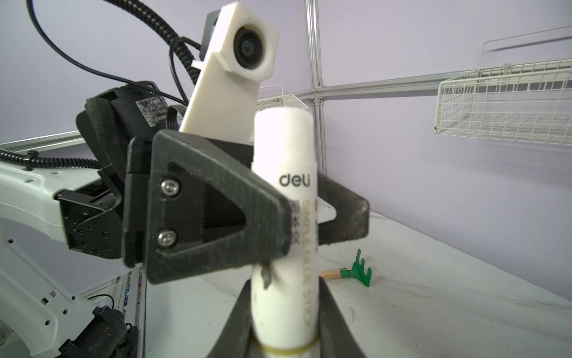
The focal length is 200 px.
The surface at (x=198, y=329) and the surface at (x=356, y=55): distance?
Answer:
Just about 31.8 inches.
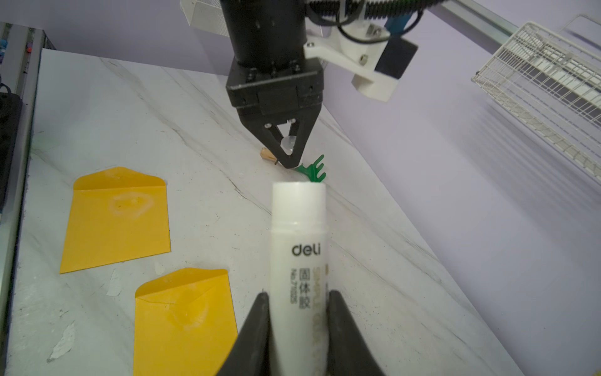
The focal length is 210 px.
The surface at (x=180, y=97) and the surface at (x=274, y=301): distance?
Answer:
Just about 21.6 inches.
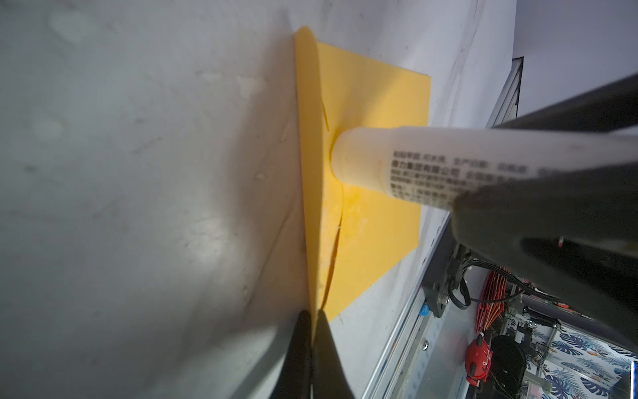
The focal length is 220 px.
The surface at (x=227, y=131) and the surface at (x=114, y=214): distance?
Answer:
Just about 1.2 inches.
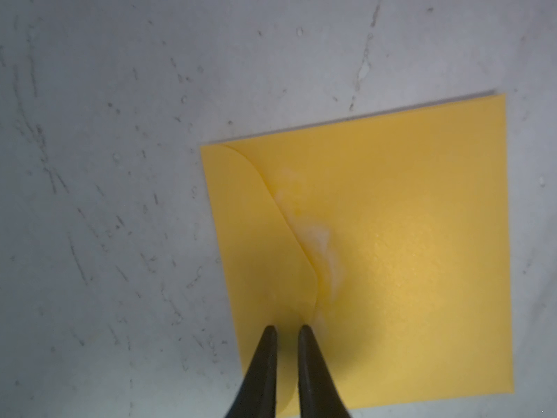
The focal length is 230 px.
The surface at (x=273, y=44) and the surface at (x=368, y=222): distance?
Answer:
Just about 2.8 inches.
